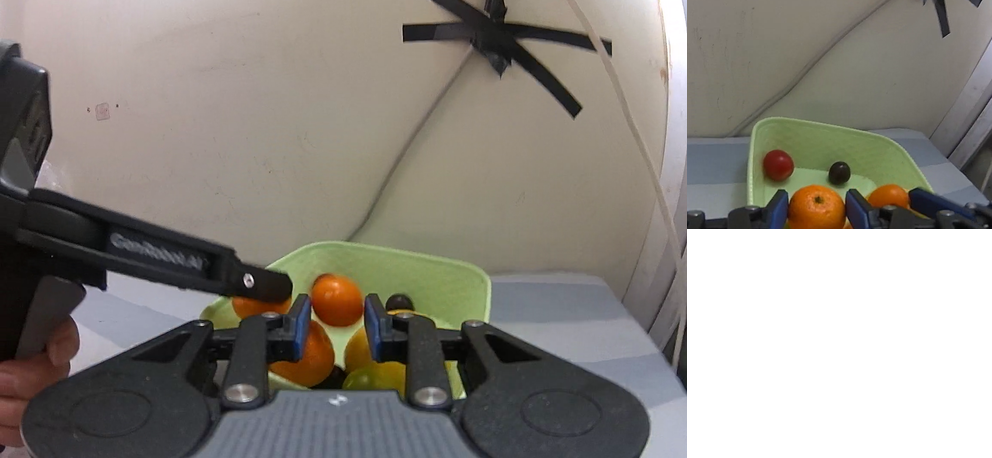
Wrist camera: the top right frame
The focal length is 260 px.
Edge to edge, the dark plum at <839, 173> spans 2.4 cm.
The red tomato at <779, 165> has a width of 3.1 cm.
The real-world distance between the dark plum at <839, 173> and the red tomato at <779, 165> is approximately 6.6 cm.
